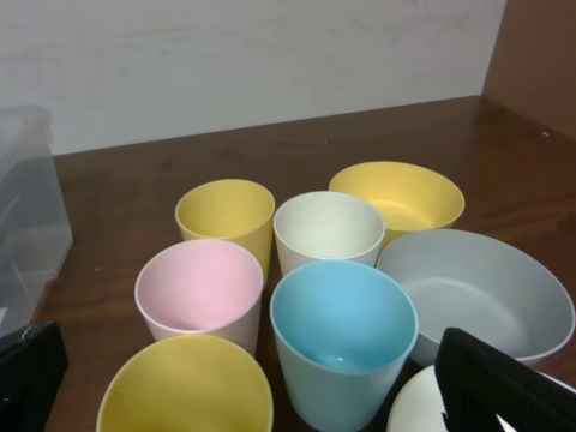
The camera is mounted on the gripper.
**In the wrist camera, up or down from the end effector centerline, how far is the yellow cup @ [191, 385]? Reply in plain English.**
I'd say 10.1 cm down.

**Where does the pink cup @ [202, 280] sit, left or right, with respect to the gripper? Reply in plain English.**
I'm going with left.

**What's the forward offset of the blue cup @ [342, 312] from the fingertips along the tool axis? Reply in plain English.**
13.1 cm forward.

**How far should I advance the hand so its fingertips are level with the yellow bowl @ [226, 210]? Reply in plain English.**
Still 23.3 cm.

**Relative to the gripper, how far over to the left or right is the blue cup @ [342, 312]? Reply in plain English.**
That's 6.2 cm right.

**Would a move to the left bring the gripper in line with the yellow bowl @ [226, 210]? Return a boolean.**
true

**Left/right offset of the yellow cup @ [191, 385] with respect to the end effector? Reply in plain English.**
Close to 2.9 cm left.

